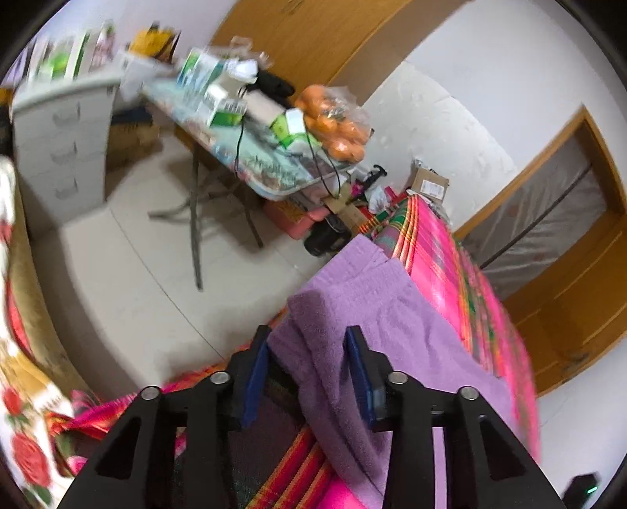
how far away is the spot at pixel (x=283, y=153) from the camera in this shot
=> 55.3 centimetres, roughly.
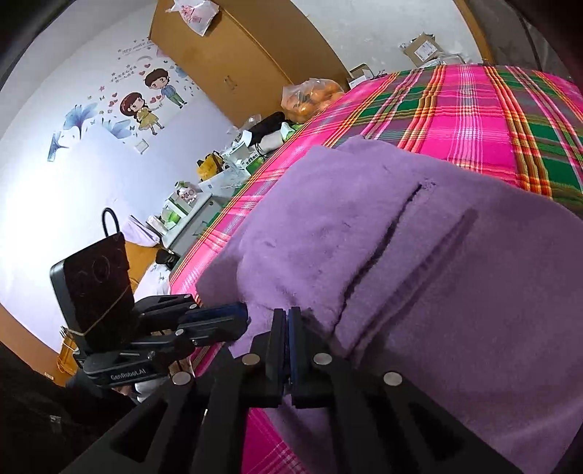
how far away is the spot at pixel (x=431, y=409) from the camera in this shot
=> 4.6 centimetres, roughly.
